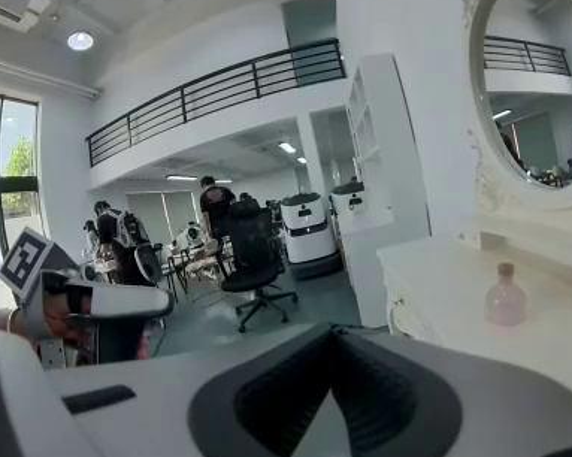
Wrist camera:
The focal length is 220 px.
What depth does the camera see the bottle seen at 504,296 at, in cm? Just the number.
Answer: 27.1
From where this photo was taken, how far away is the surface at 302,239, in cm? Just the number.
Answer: 281.2
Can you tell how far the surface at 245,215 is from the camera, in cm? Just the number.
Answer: 235.9
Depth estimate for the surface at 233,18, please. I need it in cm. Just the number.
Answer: 343.6
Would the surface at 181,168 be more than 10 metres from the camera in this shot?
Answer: No.
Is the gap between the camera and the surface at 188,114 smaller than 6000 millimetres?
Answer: Yes.
